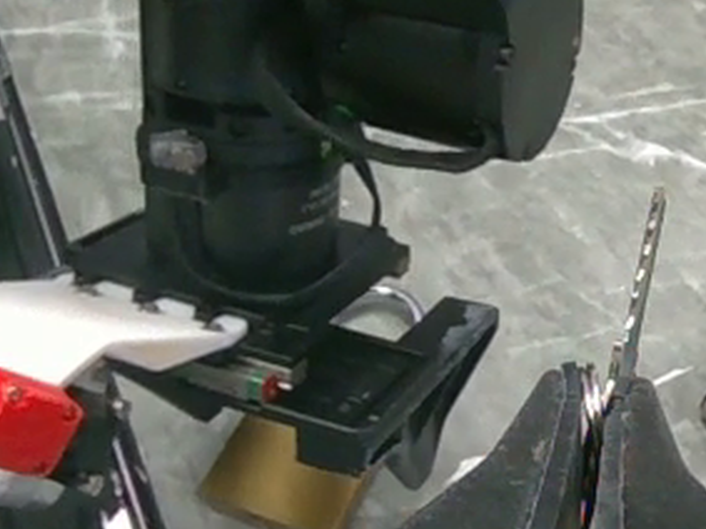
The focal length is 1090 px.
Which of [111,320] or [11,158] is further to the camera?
[11,158]

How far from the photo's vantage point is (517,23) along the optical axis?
0.257 meters

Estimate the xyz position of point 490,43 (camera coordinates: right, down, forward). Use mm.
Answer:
(33, -53, 259)

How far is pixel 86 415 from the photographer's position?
11.38 inches

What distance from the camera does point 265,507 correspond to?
0.429 meters

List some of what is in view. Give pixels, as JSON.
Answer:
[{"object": "key", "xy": [649, 295]}]

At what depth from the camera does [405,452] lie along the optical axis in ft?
1.236

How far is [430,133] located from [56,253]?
0.937 ft

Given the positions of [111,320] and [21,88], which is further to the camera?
[21,88]

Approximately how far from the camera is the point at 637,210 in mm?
500

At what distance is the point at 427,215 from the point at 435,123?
231 mm

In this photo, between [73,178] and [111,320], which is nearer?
[111,320]

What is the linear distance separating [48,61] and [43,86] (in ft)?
0.058

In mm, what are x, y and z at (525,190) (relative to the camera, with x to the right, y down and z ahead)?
(82, -35, 515)

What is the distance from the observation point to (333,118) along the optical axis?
29.8 cm

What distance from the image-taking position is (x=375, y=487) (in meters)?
0.443

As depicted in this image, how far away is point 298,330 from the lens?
330 mm

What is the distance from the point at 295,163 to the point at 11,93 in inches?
12.52
